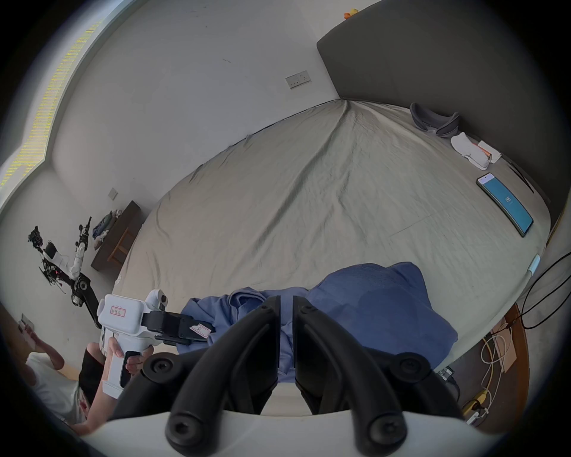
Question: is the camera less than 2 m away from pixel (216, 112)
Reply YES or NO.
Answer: YES

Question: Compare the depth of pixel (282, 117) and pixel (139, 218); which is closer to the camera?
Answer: pixel (282, 117)

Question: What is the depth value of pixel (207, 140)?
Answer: approximately 1.189 m

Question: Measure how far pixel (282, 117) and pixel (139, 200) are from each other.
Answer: approximately 1.704 m

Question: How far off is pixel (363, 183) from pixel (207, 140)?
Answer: approximately 1.335 m

